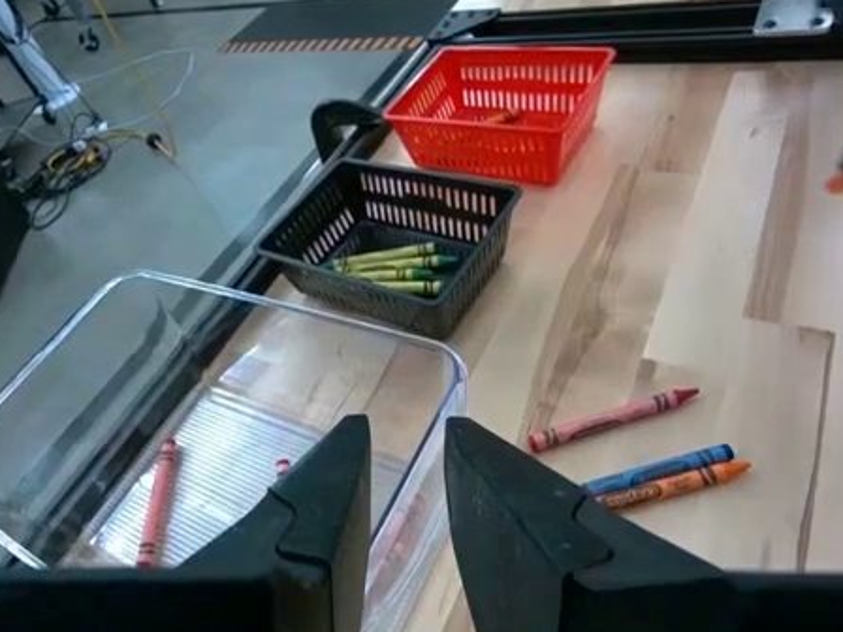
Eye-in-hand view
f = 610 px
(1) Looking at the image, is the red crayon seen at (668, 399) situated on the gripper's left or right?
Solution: right
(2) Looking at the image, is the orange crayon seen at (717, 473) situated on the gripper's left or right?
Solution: right
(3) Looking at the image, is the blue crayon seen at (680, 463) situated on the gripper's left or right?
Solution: right
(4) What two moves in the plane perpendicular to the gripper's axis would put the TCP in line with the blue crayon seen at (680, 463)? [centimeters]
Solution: right 15 cm, down 10 cm
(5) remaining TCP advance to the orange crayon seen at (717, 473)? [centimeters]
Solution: 15 cm
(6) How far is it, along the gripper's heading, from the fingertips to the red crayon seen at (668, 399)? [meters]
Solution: 0.19 m
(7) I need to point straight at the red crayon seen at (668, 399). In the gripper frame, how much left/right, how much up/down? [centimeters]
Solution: right 16 cm, down 8 cm
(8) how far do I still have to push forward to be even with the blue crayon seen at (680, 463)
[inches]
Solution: 6 in
